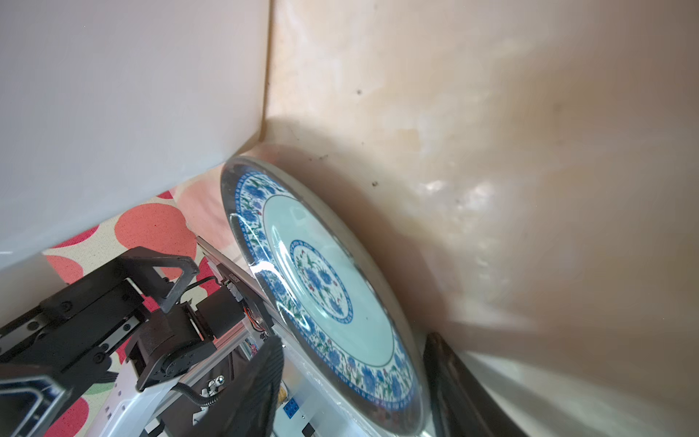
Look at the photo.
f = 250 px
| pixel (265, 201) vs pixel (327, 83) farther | pixel (265, 201) |
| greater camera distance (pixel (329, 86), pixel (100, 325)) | pixel (100, 325) |
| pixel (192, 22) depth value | 0.057 metres |
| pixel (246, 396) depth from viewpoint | 0.065 metres |
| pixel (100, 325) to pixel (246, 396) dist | 0.241 metres |
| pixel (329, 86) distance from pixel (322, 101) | 0.005 metres |
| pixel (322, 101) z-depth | 0.075 metres |
